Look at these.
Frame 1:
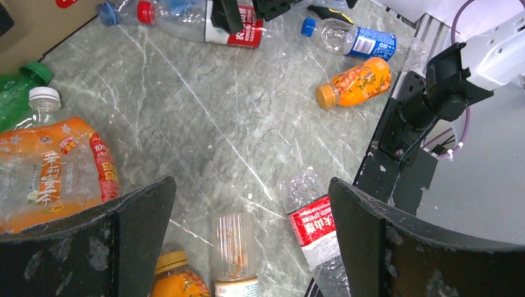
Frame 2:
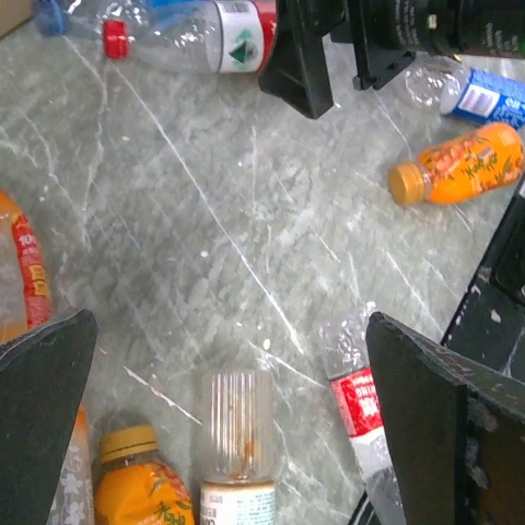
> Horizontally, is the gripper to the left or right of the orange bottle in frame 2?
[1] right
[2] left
[2] left
